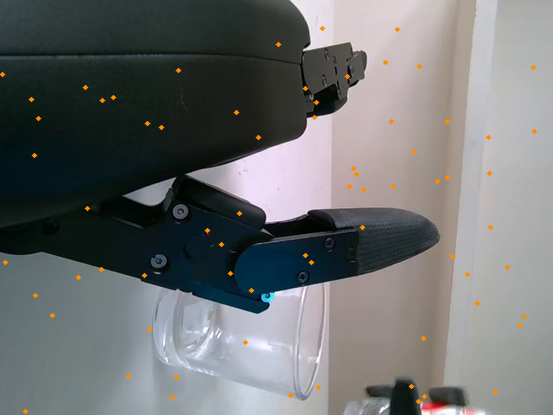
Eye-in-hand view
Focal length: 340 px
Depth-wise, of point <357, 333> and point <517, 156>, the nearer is point <517, 156>.
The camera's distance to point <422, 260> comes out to 54.2 cm.
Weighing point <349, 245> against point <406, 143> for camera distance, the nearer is point <349, 245>.
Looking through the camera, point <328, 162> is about 52.0 cm away.
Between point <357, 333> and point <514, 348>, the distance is 24.9 cm.
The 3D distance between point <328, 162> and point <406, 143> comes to 12.5 cm.
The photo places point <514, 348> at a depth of 54.4 cm.
